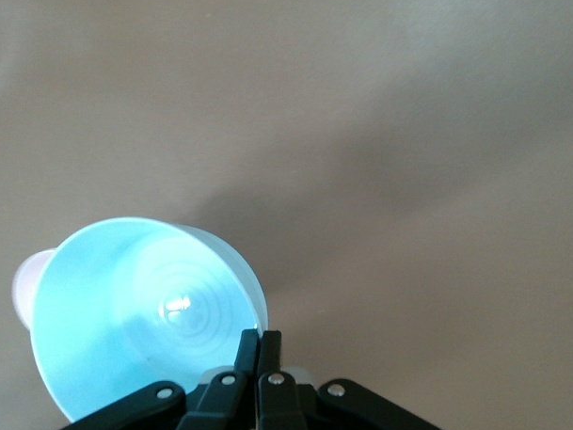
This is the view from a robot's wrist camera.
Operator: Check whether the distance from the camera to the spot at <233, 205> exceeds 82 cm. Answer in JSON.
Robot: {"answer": false}
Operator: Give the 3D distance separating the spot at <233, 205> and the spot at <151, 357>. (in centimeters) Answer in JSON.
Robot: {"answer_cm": 21.0}
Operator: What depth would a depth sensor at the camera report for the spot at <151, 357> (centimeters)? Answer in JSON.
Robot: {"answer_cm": 20.9}
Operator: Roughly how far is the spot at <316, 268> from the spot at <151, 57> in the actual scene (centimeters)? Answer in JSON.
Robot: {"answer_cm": 27.7}
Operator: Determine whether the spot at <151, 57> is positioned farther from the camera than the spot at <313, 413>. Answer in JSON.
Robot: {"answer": true}
